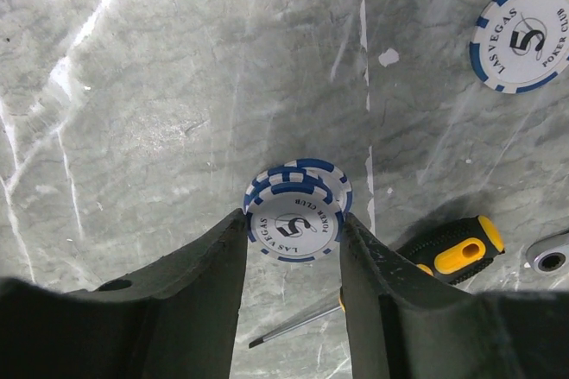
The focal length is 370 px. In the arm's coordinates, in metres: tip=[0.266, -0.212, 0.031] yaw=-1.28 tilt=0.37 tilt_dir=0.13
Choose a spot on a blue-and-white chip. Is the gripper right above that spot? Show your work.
Blue-and-white chip: at (533, 20)
Where the gripper would land: (294, 217)
Offset right in the image ≈ 0.085 m
Offset up in the image ≈ 0.073 m
Image right, in the arm's axes = (cos(yaw), sin(yaw)) = (cos(-1.28), sin(-1.28)) = (0.287, -0.958)
Image up, in the arm's axes = (-sin(yaw), cos(yaw)) = (0.958, 0.287)
Move = offset right × image right + offset up × image up = 0.085 × (0.287, -0.958) + 0.073 × (0.958, 0.287) = (0.094, -0.060) m
Goal = tip + move = (0.266, -0.212) + (0.094, -0.060) = (0.360, -0.272) m
Length of the move = √(0.094² + (-0.060)²) = 0.112 m
Lined up (within 0.02 m)? 0.112 ≥ 0.02, so no
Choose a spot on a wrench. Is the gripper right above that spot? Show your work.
Wrench: at (553, 249)
Where the gripper would land: (294, 217)
Offset right in the image ≈ 0.129 m
Offset up in the image ≈ -0.034 m
Image right, in the arm's axes = (cos(yaw), sin(yaw)) = (cos(-1.28), sin(-1.28)) = (0.287, -0.958)
Image up, in the arm's axes = (-sin(yaw), cos(yaw)) = (0.958, 0.287)
Move = offset right × image right + offset up × image up = 0.129 × (0.287, -0.958) + (-0.034) × (0.958, 0.287) = (0.004, -0.133) m
Goal = tip + move = (0.266, -0.212) + (0.004, -0.133) = (0.270, -0.345) m
Length of the move = √(0.004² + (-0.133)²) = 0.133 m
Lined up (within 0.02 m)? 0.133 ≥ 0.02, so no
